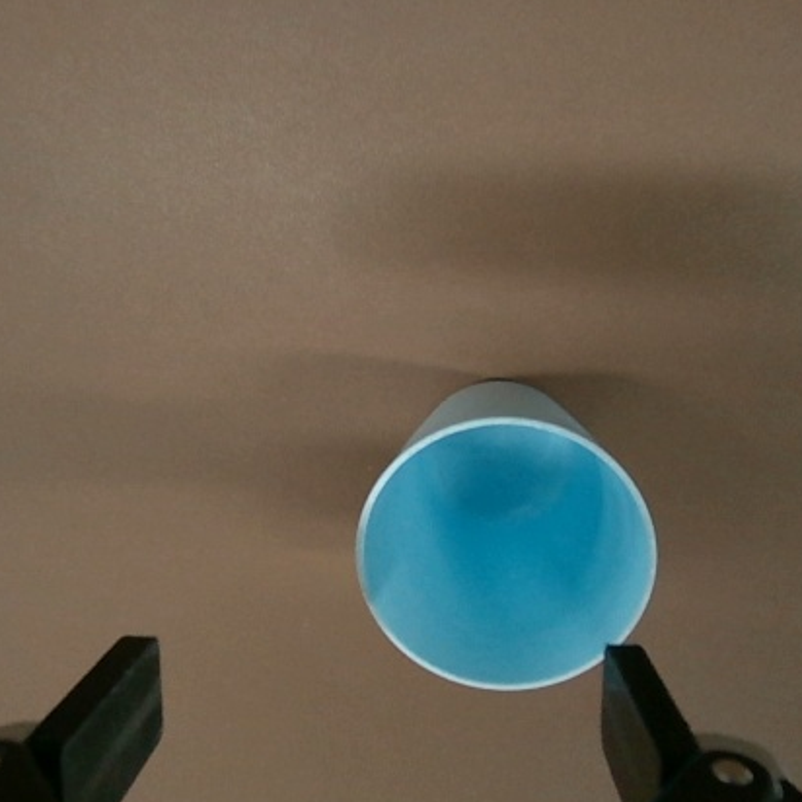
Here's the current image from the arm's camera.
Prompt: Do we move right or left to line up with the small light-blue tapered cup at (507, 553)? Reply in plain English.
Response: In this image, the small light-blue tapered cup at (507, 553) sits on the gripper's right.

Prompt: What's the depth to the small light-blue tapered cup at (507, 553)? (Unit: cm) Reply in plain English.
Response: Along the camera's viewing axis, the small light-blue tapered cup at (507, 553) is 26.1 cm out.

